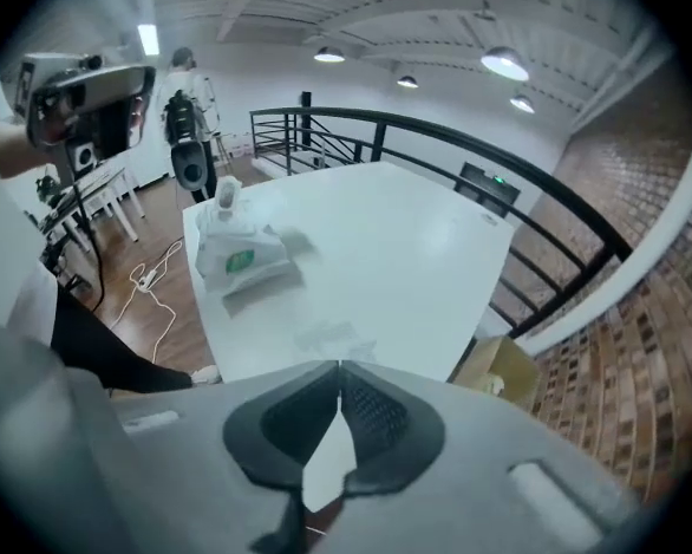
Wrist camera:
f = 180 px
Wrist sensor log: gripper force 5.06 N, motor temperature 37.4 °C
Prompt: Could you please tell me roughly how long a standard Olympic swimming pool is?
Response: 50 metres

Prompt: The point at 354,208 or the point at 173,299, which one's closer?
Response: the point at 354,208

Prompt: Say which is more distant from the camera: the spot at 334,339 or the point at 424,191.
Response: the point at 424,191

Prompt: Between the point at 371,173 and the point at 424,191, how far is it? A rough figure will do.
Response: around 204mm

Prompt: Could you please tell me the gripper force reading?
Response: 5.06 N

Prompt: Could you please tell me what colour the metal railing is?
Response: Black

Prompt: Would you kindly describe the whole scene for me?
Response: A gripper is pointed towards a table with a plastic package on it, in a room with a railing and hanging ceiling lamps. A person stands in the background, and part of another person is visible at the left. Cables lie on the floor nearby.

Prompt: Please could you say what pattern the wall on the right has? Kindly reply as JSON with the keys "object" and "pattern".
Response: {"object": "wall on the right", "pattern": "brick"}

Prompt: dist the spot at 334,339 to the point at 173,299? A rough figure will do.
Response: around 1484mm

